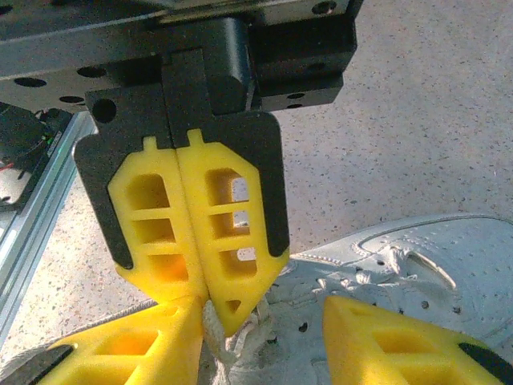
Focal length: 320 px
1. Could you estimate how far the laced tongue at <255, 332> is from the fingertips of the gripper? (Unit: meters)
The gap is 0.031 m.
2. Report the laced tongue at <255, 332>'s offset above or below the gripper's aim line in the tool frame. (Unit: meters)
The gripper should go 0.027 m down.
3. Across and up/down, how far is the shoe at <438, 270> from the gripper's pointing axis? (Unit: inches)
The gripper should go 3.5 in right and 1.2 in down.
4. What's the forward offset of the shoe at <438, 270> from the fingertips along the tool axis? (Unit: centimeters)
Close to 5.6 cm.
